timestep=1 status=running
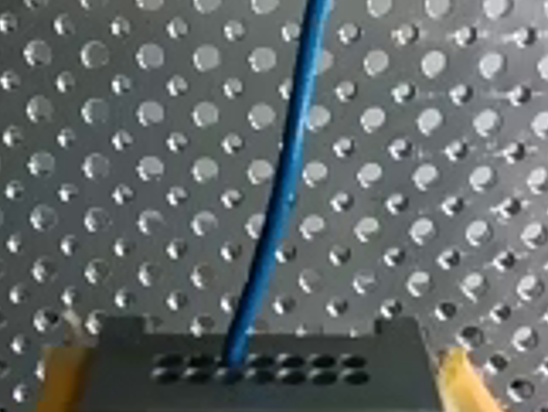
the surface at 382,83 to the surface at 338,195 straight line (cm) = 4.3
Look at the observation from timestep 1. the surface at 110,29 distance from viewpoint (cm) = 36.0
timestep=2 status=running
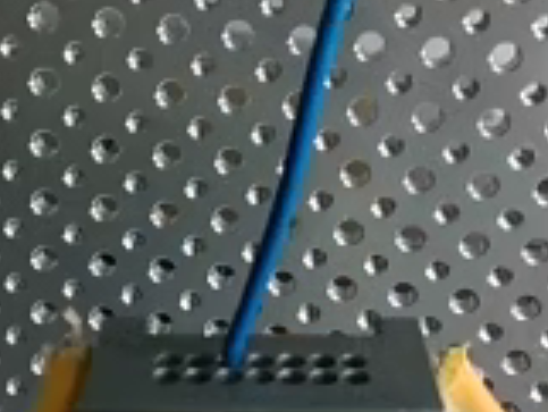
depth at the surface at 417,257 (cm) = 33.2
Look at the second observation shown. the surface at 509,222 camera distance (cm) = 32.8
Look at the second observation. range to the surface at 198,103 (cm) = 31.9
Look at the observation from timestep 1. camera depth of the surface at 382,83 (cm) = 36.2
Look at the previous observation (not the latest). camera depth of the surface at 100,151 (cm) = 36.9
